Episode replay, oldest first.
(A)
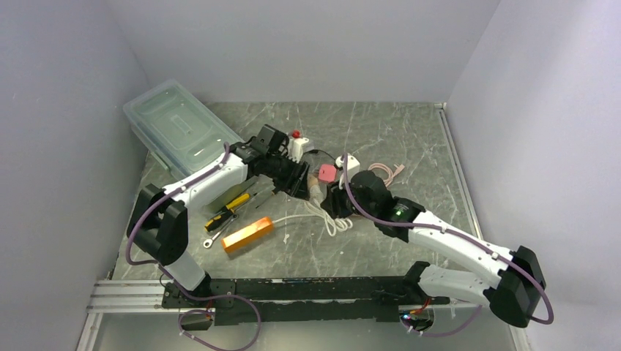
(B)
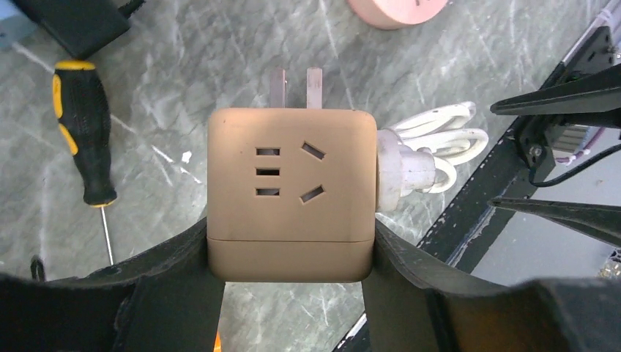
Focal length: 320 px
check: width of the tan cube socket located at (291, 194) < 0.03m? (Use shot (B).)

No

